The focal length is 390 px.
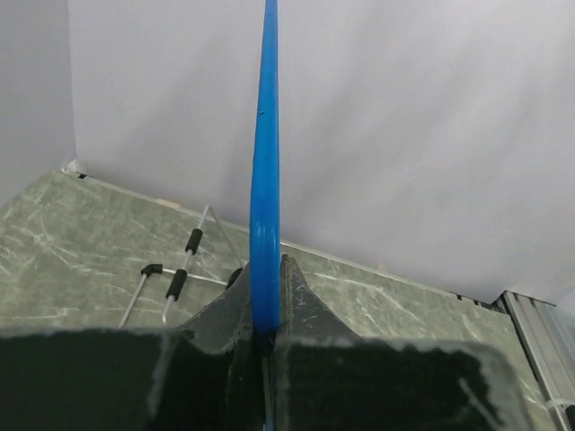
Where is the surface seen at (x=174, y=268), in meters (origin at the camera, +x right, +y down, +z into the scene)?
(-0.137, 0.064, 0.473)

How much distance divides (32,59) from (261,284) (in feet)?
1.62

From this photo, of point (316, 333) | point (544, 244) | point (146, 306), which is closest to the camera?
point (316, 333)

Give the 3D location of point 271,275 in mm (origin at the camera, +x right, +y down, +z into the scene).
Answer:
(-3, 12, 79)

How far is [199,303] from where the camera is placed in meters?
0.44

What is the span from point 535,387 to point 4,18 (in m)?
0.73

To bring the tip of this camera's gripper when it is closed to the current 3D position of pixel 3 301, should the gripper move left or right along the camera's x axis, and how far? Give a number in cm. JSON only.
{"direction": "left", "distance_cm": 27.4}

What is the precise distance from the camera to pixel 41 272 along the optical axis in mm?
416

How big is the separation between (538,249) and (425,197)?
0.20 m

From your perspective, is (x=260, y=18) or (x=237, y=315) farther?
(x=260, y=18)

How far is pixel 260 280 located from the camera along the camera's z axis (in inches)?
3.09

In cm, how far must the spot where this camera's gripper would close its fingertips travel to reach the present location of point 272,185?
7.0

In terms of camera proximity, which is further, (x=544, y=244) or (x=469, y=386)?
(x=544, y=244)

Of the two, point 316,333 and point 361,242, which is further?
point 361,242

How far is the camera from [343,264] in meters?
0.57

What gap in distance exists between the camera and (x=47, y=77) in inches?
18.61

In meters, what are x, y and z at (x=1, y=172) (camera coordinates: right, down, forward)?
(-0.331, -0.049, 0.451)

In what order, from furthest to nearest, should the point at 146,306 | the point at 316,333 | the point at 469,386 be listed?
the point at 146,306 → the point at 316,333 → the point at 469,386

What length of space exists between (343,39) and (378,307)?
0.34 metres

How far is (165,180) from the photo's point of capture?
58.9 centimetres

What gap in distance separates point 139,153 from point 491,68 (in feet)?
1.55

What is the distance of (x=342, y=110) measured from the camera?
48.7 centimetres

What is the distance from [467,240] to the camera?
0.58 metres

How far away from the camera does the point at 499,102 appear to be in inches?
17.81

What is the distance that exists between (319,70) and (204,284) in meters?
0.29

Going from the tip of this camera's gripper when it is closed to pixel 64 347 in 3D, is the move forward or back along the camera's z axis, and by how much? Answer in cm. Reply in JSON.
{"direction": "back", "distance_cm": 11.6}

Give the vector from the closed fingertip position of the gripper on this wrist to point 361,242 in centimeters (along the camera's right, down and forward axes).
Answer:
(12.0, 2.5, 45.7)
